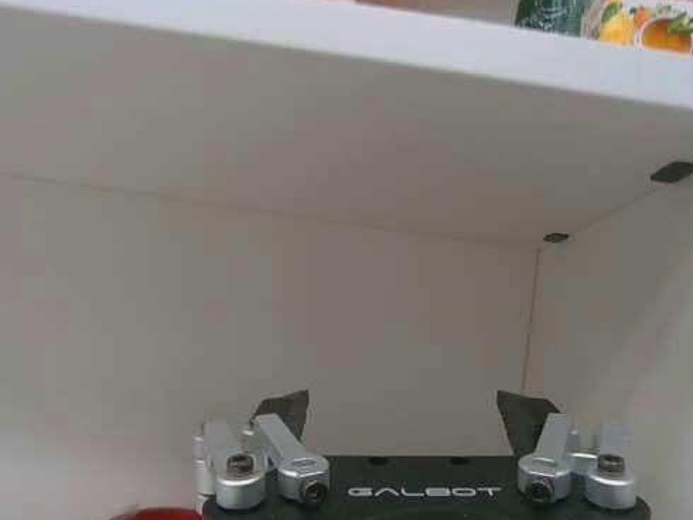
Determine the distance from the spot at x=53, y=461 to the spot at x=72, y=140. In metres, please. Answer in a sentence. The distance of the spot at x=53, y=461 from the spot at x=72, y=140 is about 0.227m.
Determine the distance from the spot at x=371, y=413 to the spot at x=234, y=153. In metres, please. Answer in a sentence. The distance of the spot at x=371, y=413 from the spot at x=234, y=153 is about 0.204m.
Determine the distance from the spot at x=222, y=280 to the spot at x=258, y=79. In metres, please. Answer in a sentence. The distance of the spot at x=222, y=280 from the spot at x=258, y=79 is about 0.227m.
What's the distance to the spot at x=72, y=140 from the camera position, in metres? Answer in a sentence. The spot at x=72, y=140 sits 0.302m from the camera.
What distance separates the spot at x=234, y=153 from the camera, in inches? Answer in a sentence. The spot at x=234, y=153 lies at roughly 11.0in from the camera.
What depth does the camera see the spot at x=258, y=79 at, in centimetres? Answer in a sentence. The camera sees the spot at x=258, y=79 at a depth of 19.5cm.
